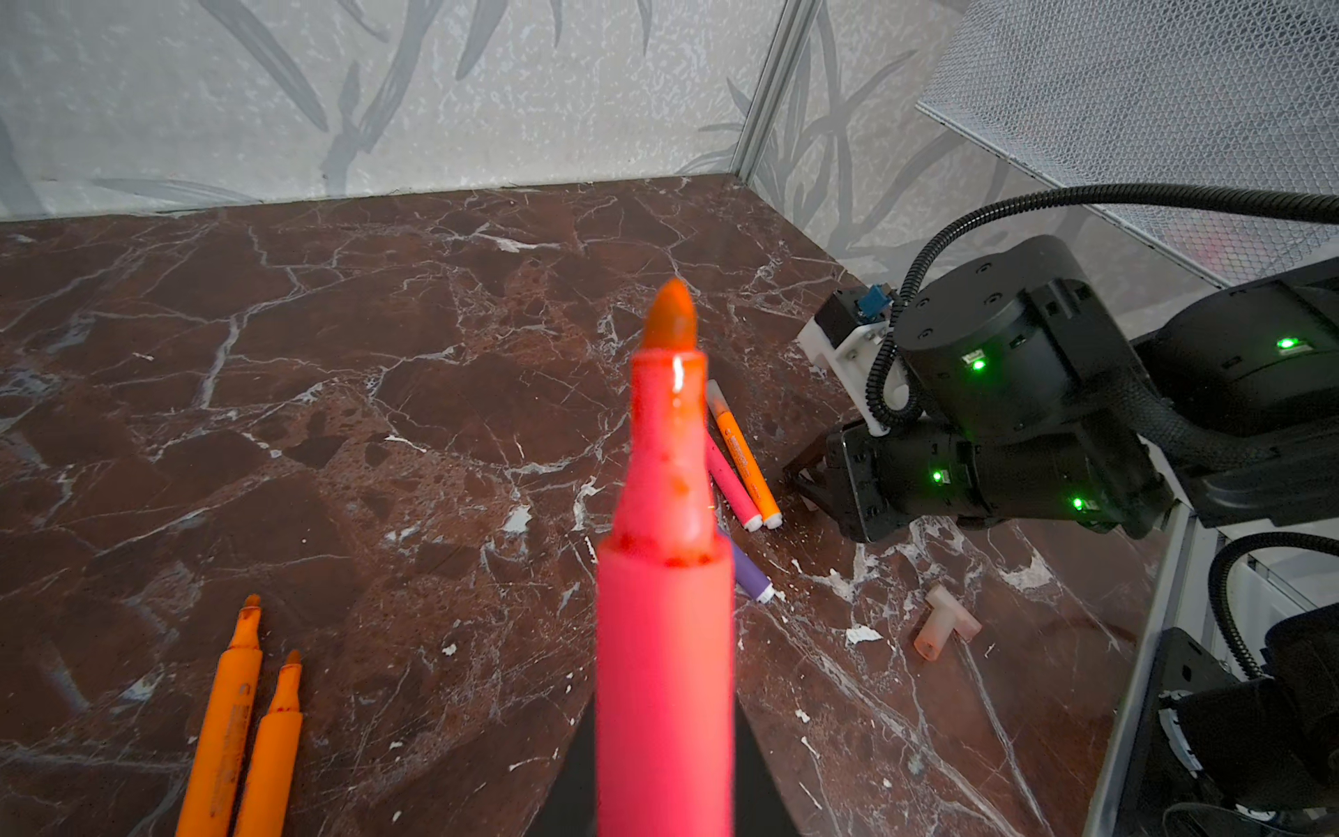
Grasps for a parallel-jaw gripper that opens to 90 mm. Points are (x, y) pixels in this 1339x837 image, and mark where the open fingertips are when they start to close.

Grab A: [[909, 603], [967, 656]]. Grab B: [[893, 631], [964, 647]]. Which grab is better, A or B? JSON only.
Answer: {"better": "A", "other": "slips"}

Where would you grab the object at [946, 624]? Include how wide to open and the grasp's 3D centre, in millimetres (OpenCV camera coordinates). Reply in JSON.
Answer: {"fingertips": [[916, 674], [963, 596]], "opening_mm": 86, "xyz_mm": [196, 145, 336]}

